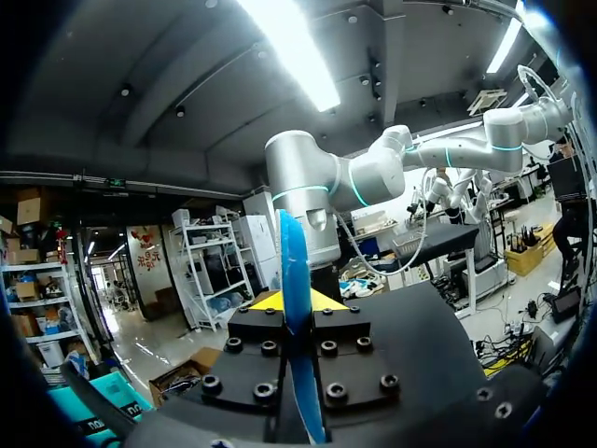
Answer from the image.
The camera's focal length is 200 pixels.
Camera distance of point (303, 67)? Approximately 1.39 m.
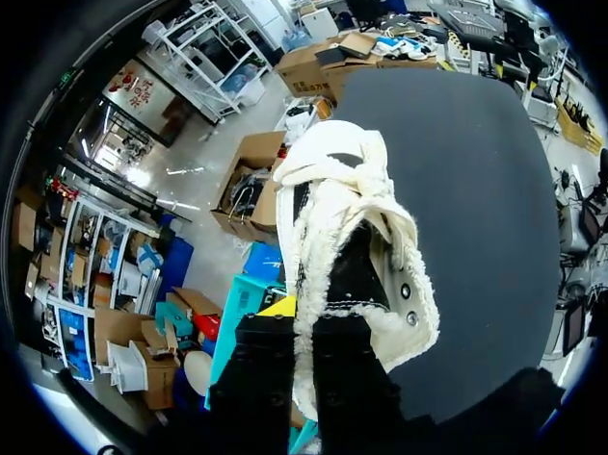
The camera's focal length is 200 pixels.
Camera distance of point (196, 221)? Approximately 2.08 m.
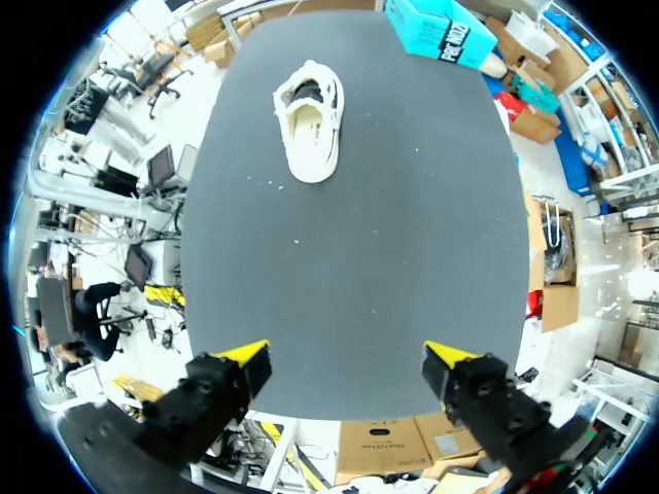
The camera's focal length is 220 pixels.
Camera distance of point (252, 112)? Approximately 0.34 m.
